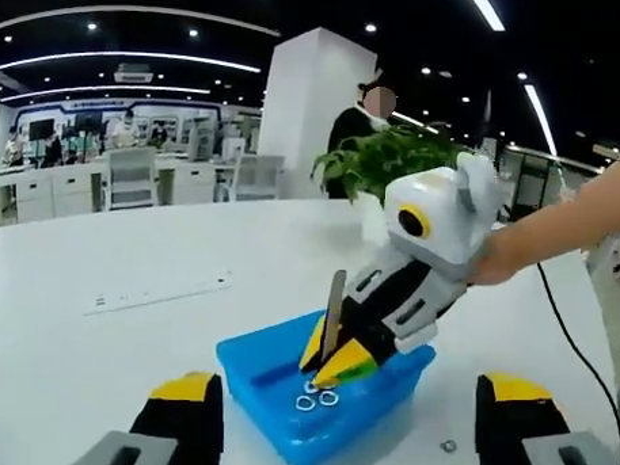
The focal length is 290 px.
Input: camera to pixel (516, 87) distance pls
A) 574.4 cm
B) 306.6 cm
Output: B
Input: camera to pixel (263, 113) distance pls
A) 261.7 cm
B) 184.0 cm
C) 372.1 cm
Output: C
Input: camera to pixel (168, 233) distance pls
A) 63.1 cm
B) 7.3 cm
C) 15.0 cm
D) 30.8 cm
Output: A
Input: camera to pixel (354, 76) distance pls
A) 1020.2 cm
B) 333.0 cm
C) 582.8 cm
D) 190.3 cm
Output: B
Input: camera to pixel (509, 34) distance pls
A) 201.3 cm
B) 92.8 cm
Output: A
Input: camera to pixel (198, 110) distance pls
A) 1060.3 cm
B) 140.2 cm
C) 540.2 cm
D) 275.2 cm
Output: C
